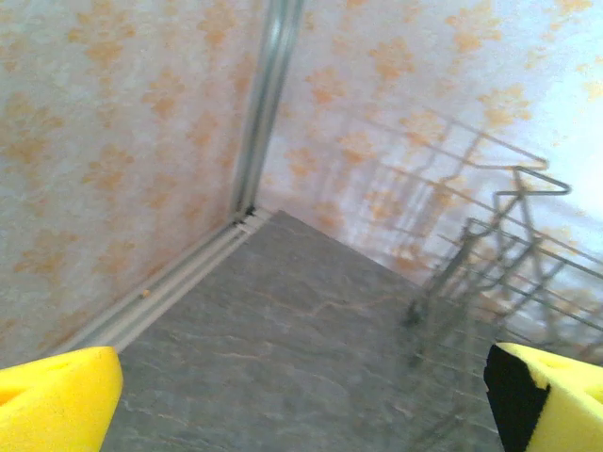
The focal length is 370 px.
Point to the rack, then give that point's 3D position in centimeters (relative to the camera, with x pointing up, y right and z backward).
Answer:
(528, 184), at (5.3, 28.3, -45.1)

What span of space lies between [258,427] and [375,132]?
38.6 centimetres

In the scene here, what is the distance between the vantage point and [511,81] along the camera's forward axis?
41.0 centimetres

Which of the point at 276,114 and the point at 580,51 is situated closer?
the point at 580,51

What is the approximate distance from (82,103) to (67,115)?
0.052 feet

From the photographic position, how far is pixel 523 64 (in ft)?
1.307

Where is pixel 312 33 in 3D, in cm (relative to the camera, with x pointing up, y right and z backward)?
(25.4, 2.0, -48.4)

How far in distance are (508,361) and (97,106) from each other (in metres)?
0.339

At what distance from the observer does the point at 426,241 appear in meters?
0.549

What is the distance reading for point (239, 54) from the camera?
450 millimetres

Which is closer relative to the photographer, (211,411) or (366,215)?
(211,411)

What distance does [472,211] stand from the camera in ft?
1.631

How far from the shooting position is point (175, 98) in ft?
1.279

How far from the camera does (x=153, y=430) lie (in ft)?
1.108

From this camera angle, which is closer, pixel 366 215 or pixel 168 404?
pixel 168 404

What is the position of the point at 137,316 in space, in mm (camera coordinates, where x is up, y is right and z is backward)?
(-105, -186, -430)

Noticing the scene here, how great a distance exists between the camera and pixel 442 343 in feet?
1.661

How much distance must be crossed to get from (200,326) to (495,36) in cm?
46.1
